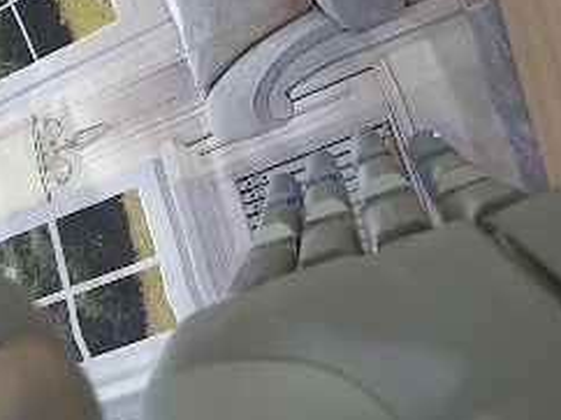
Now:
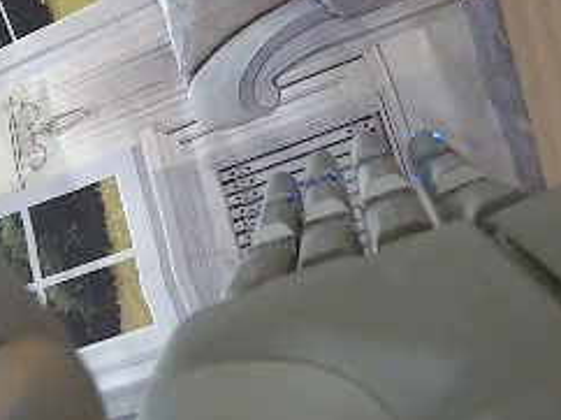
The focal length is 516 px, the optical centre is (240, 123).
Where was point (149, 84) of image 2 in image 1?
[168, 99]
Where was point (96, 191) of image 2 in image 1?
[119, 202]
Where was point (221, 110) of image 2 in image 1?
[237, 122]
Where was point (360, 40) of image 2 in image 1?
[369, 53]
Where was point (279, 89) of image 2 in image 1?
[292, 101]
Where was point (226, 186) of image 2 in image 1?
[243, 196]
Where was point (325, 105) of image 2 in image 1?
[337, 116]
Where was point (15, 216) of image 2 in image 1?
[43, 228]
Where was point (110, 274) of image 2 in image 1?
[135, 281]
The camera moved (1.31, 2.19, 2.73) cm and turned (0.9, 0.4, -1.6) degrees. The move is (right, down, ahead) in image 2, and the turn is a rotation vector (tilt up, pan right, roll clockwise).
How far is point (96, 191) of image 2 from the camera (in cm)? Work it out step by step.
In image 1: (119, 202)
Lens distortion: small, but non-square pixels can throw off triangulation
Estimated depth ~ 60.0 cm
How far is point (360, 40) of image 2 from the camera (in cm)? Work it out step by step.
In image 1: (369, 53)
Lens distortion: small, but non-square pixels can throw off triangulation
Estimated depth ~ 53.8 cm
